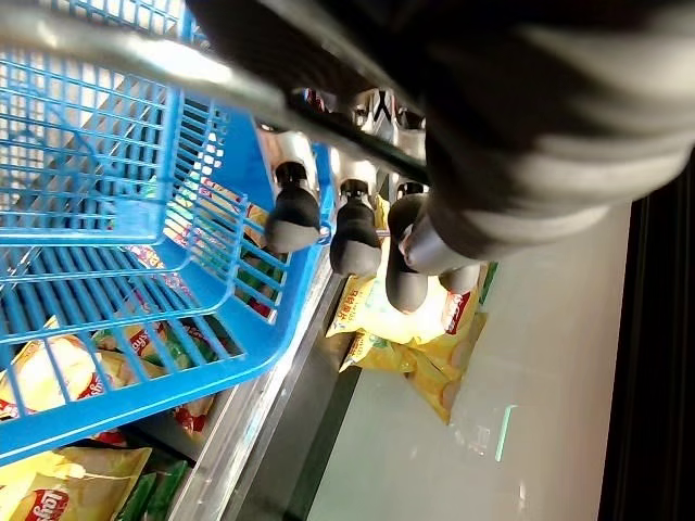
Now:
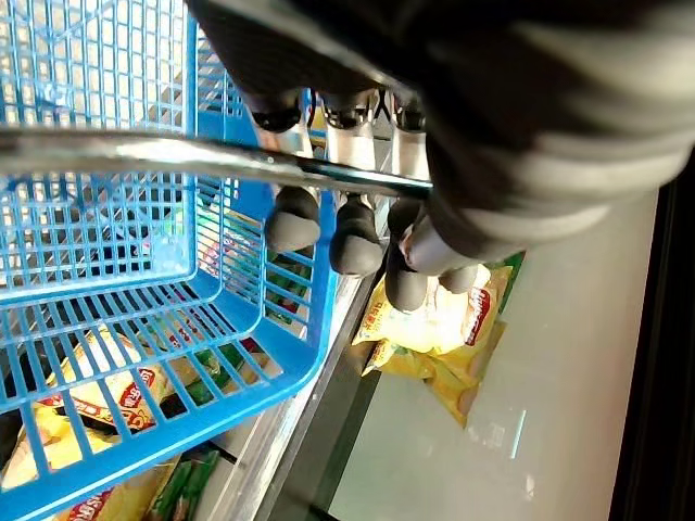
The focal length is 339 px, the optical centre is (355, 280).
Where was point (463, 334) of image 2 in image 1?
[443, 322]
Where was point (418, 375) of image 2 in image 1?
[399, 369]
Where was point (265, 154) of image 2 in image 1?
on the gripper
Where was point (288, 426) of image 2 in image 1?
[254, 424]
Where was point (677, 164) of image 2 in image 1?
on the gripper
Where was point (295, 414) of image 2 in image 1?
[262, 411]
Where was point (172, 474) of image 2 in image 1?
[133, 489]
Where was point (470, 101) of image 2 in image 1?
on the gripper
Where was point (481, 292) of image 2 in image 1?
hidden
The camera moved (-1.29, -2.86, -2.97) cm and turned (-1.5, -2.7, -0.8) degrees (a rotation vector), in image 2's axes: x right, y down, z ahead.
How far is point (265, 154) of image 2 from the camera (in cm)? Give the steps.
In image 1: it moves with the camera, so can't triangulate
Depth ≈ 7.8 cm
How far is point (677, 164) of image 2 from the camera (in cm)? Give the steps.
In image 1: it moves with the camera, so can't triangulate
Depth ≈ 5.2 cm
